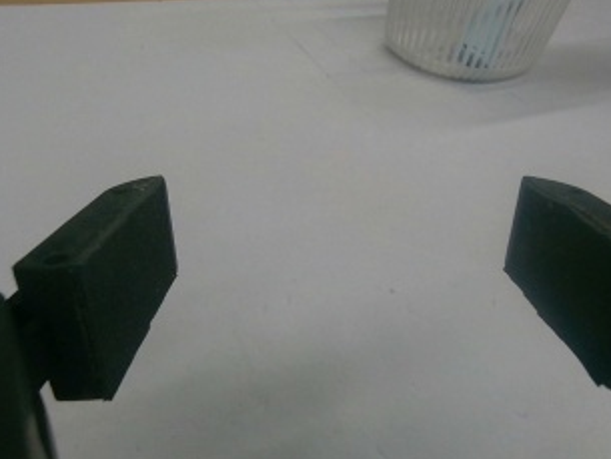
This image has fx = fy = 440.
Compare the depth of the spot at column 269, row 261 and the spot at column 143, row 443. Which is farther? The spot at column 269, row 261
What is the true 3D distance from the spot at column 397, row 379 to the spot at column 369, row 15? 34.2 cm
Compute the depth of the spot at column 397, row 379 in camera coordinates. 15.1 cm
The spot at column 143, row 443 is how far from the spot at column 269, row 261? 8.0 cm
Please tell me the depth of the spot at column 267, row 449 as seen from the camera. 13.1 cm
